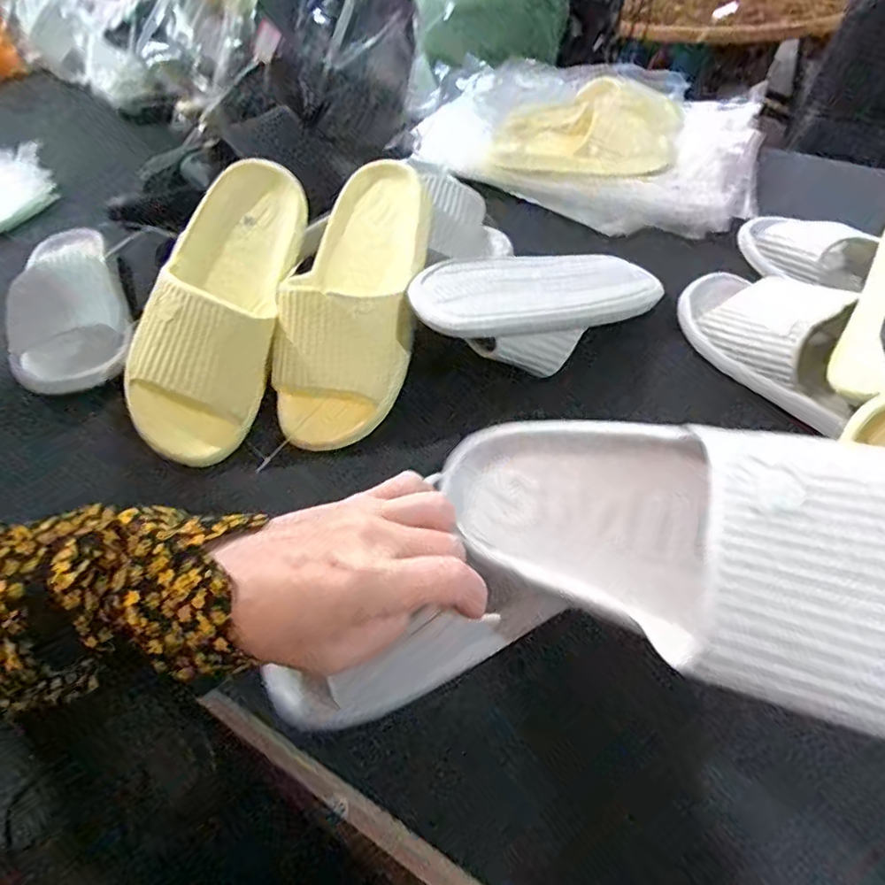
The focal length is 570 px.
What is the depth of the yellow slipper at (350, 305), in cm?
48.2
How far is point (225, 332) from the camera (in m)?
0.44
